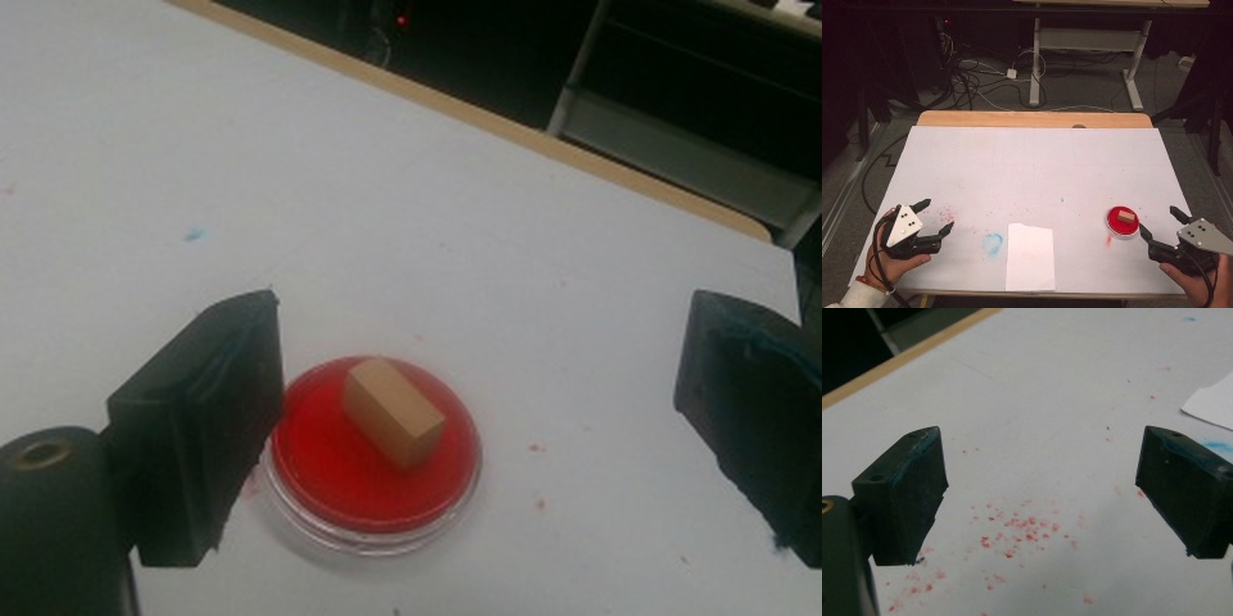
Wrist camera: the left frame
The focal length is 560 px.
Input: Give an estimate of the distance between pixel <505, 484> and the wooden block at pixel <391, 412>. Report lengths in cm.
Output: Approximately 6 cm.
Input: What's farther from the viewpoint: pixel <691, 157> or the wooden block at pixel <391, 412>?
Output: Pixel <691, 157>.
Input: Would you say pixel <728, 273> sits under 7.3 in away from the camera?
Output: No.
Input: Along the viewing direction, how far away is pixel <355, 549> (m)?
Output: Approximately 0.18 m.
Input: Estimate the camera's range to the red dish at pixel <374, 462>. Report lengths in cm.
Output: Approximately 20 cm.
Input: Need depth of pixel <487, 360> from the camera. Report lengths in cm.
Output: Approximately 27 cm.
